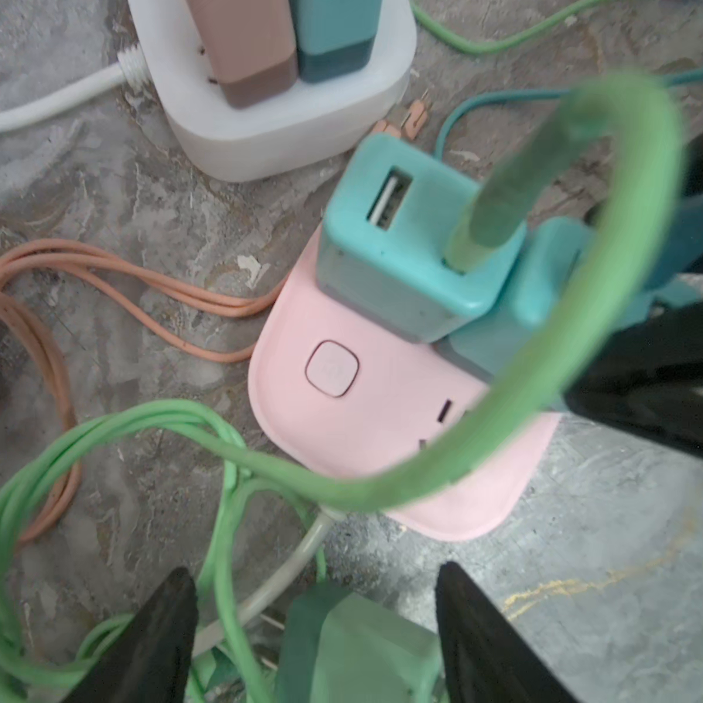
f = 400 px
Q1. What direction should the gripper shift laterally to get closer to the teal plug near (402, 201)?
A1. right

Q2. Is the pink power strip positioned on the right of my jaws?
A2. yes

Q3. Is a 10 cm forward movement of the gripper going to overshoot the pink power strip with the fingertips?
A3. yes

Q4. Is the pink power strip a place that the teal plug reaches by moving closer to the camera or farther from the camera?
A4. farther

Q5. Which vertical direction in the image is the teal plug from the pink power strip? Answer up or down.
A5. up

